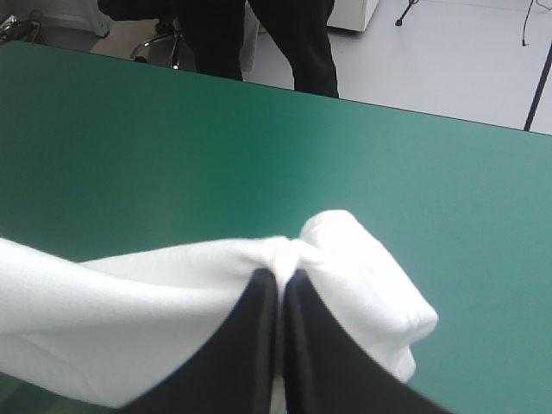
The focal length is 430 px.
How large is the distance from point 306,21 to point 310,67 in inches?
6.48

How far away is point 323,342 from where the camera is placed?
81 mm

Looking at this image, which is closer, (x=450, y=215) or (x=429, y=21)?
(x=450, y=215)

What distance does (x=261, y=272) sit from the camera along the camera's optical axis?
0.377 ft

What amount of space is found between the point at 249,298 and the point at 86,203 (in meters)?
0.593

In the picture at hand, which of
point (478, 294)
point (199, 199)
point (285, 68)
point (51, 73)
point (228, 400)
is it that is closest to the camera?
point (228, 400)

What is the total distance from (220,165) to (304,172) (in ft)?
0.427

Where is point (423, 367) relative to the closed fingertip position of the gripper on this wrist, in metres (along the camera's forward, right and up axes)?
(0.337, 0.157, -0.161)

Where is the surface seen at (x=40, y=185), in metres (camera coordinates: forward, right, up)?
(0.655, -0.357, 0.003)

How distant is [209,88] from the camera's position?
75.6 cm

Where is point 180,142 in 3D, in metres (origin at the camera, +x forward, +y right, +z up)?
(0.684, -0.151, 0.071)

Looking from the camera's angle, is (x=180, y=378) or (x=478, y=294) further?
(x=478, y=294)

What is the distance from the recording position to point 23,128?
731 mm

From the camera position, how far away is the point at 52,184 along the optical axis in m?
0.653

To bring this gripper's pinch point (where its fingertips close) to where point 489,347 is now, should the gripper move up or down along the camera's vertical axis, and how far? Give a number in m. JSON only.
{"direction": "down", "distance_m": 0.141}

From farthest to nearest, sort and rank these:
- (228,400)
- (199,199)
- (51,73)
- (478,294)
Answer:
(51,73)
(199,199)
(478,294)
(228,400)

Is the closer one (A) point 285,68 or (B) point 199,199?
(B) point 199,199

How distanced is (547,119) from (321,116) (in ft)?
4.173

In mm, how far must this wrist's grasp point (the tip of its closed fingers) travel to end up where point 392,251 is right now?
447

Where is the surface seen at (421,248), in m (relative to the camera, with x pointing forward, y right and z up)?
(0.540, 0.184, -0.078)

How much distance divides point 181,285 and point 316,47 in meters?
1.107

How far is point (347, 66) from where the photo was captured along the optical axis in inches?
73.36

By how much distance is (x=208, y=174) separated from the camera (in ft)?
2.100

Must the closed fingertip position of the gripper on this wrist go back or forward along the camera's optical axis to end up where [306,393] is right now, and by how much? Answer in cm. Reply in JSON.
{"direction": "back", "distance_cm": 5.8}

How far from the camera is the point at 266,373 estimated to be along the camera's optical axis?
73 mm

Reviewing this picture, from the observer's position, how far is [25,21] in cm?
230.7

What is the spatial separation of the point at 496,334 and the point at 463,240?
0.385ft
